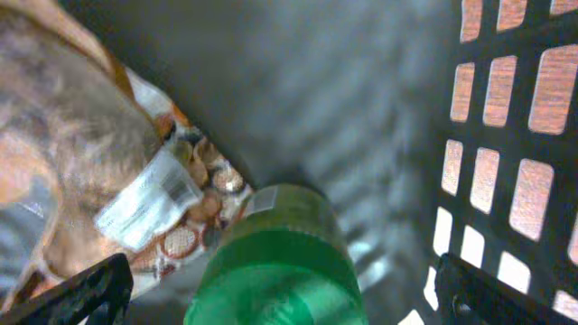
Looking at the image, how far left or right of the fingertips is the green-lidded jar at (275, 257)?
left by 0.003 m
